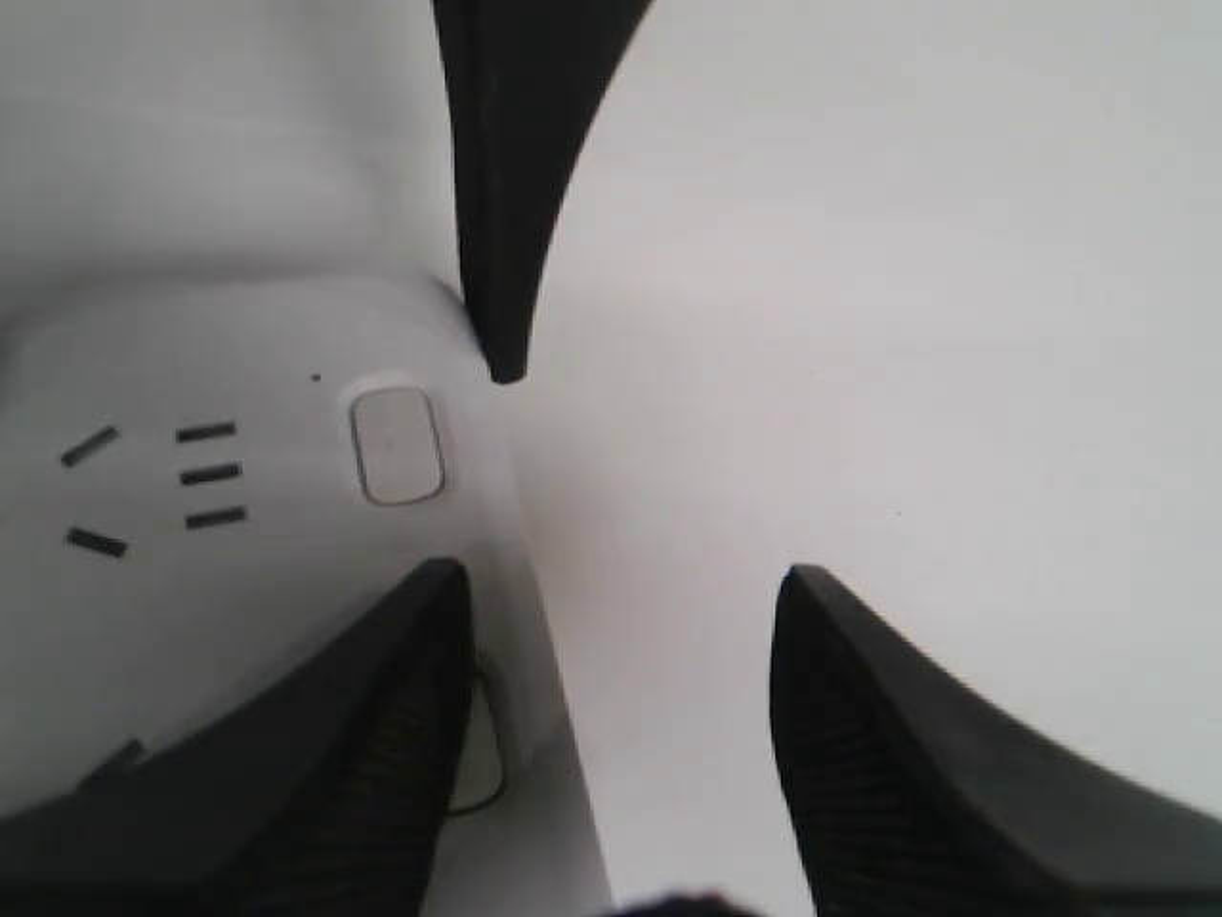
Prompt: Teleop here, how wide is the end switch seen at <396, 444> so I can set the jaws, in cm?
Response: 1.1 centimeters

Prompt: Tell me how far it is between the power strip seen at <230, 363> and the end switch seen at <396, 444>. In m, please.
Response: 0.024 meters

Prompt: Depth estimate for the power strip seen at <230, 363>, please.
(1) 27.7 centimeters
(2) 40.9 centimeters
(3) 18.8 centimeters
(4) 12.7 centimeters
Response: 4

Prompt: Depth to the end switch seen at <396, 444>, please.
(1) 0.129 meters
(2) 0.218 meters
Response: 1

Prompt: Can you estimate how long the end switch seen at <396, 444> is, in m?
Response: 0.017 meters

